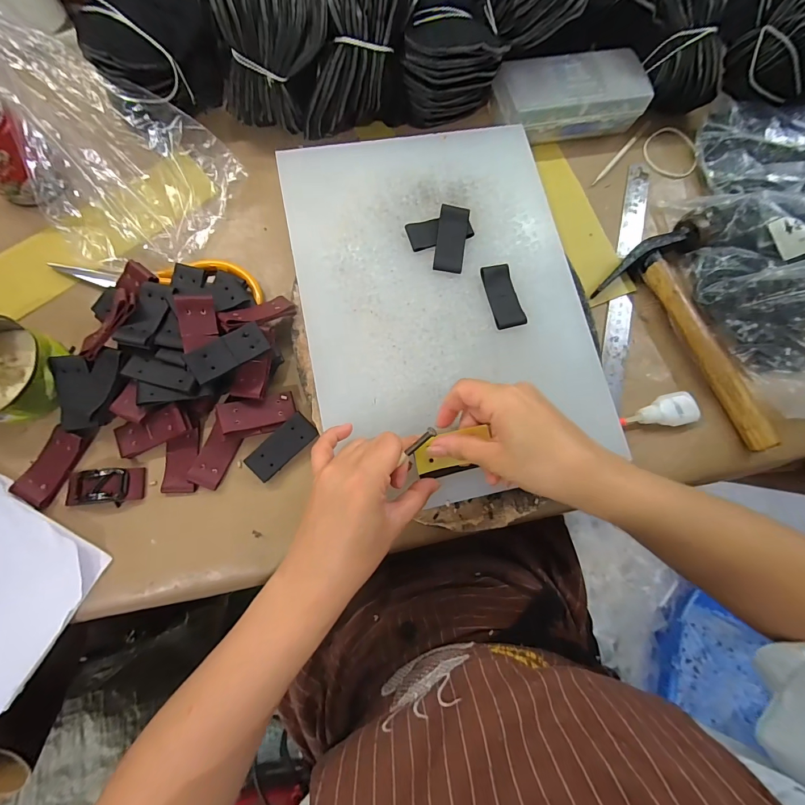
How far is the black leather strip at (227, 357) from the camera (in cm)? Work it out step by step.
Opposite edges: (190, 371), (263, 332)
Actual size ~ 6.7 cm
Size in the image = sqrt((263 - 190)**2 + (371 - 332)**2) = 83 px
Focal length ~ 370 px
Distance from the camera = focal length * actual size / size in the image = 370 * 6.7 / 83 = 29.9 cm
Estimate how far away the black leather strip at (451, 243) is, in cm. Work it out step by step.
Opposite edges: (457, 206), (446, 272)
Actual size ~ 6.1 cm
Size in the image = sqrt((457 - 446)**2 + (272 - 206)**2) = 67 px
Distance from the camera = focal length * actual size / size in the image = 370 * 6.1 / 67 = 33.7 cm
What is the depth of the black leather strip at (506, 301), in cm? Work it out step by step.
Opposite edges: (492, 265), (513, 327)
Actual size ~ 6.0 cm
Size in the image = sqrt((513 - 492)**2 + (327 - 265)**2) = 65 px
Distance from the camera = focal length * actual size / size in the image = 370 * 6.0 / 65 = 34.2 cm
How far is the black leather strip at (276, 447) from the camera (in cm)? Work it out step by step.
Opposite edges: (252, 472), (309, 421)
Actual size ~ 6.7 cm
Size in the image = sqrt((309 - 252)**2 + (472 - 421)**2) = 76 px
Distance from the camera = focal length * actual size / size in the image = 370 * 6.7 / 76 = 32.6 cm
